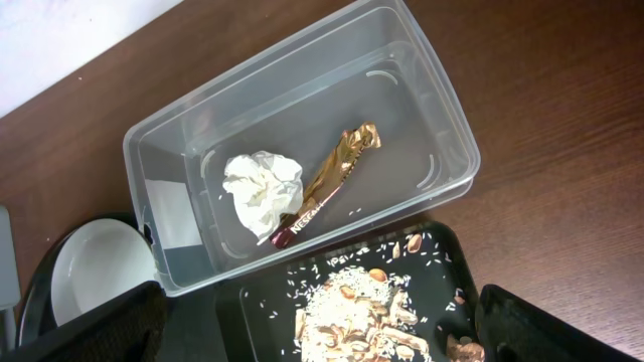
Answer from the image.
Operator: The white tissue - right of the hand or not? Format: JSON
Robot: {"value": false}
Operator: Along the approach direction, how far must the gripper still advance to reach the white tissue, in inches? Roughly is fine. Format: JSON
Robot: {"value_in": 10}
